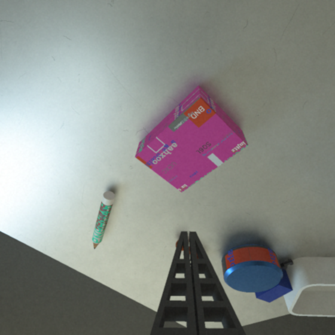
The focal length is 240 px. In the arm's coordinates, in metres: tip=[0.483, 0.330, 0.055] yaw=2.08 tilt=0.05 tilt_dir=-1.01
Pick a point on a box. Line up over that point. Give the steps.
Box: at (190, 141)
Where the gripper would land: (187, 139)
Gap right in the picture ≈ 0.003 m
Gap up in the picture ≈ -0.002 m
Picture right, in the arm's axes = (cos(yaw), sin(yaw)) = (cos(2.08), sin(2.08)) = (-0.487, 0.873)
Picture up, in the arm's axes = (-sin(yaw), cos(yaw)) = (-0.873, -0.487)
Move = gap right * picture right + gap up * picture up = 0.003 * (-0.487, 0.873) + (-0.002) * (-0.873, -0.487) = (0.000, 0.004) m
Target = tip + move = (0.483, 0.330) + (0.000, 0.004) = (0.483, 0.334) m
Distance to move = sqrt(0.000^2 + 0.004^2) = 0.004 m
Lined up to begin with (within 0.02 m)? 0.004 < 0.02, so yes
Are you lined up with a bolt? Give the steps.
Bolt: at (286, 263)
Where the gripper would land: (187, 139)
Gap right in the picture ≈ 0.166 m
Gap up in the picture ≈ -0.229 m
Picture right, in the arm's axes = (cos(yaw), sin(yaw)) = (cos(2.08), sin(2.08)) = (-0.487, 0.873)
Picture up, in the arm's axes = (-sin(yaw), cos(yaw)) = (-0.873, -0.487)
Move = gap right * picture right + gap up * picture up = 0.166 * (-0.487, 0.873) + (-0.229) * (-0.873, -0.487) = (0.119, 0.256) m
Target = tip + move = (0.483, 0.330) + (0.119, 0.256) = (0.602, 0.586) m
Distance to move = sqrt(0.119^2 + 0.256^2) = 0.282 m
Lined up (within 0.02 m)? 0.282 >= 0.02, so no
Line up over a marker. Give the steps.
Marker: at (103, 217)
Where the gripper would land: (187, 139)
Gap right in the picture ≈ -0.105 m
Gap up in the picture ≈ -0.131 m
Picture right, in the arm's axes = (cos(yaw), sin(yaw)) = (cos(2.08), sin(2.08)) = (-0.487, 0.873)
Picture up, in the arm's axes = (-sin(yaw), cos(yaw)) = (-0.873, -0.487)
Move = gap right * picture right + gap up * picture up = -0.105 * (-0.487, 0.873) + (-0.131) * (-0.873, -0.487) = (0.165, -0.028) m
Target = tip + move = (0.483, 0.330) + (0.165, -0.028) = (0.648, 0.302) m
Distance to move = sqrt(0.165^2 + (-0.028)^2) = 0.167 m
Lined up to begin with (within 0.02 m)? 0.167 >= 0.02, so no
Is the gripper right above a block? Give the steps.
Block: at (276, 290)
Where the gripper would land: (187, 139)
Gap right in the picture ≈ 0.152 m
Gap up in the picture ≈ -0.260 m
Picture right, in the arm's axes = (cos(yaw), sin(yaw)) = (cos(2.08), sin(2.08)) = (-0.487, 0.873)
Picture up, in the arm's axes = (-sin(yaw), cos(yaw)) = (-0.873, -0.487)
Move = gap right * picture right + gap up * picture up = 0.152 * (-0.487, 0.873) + (-0.260) * (-0.873, -0.487) = (0.153, 0.259) m
Target = tip + move = (0.483, 0.330) + (0.153, 0.259) = (0.636, 0.589) m
Distance to move = sqrt(0.153^2 + 0.259^2) = 0.301 m
Lined up (within 0.02 m)? 0.301 >= 0.02, so no
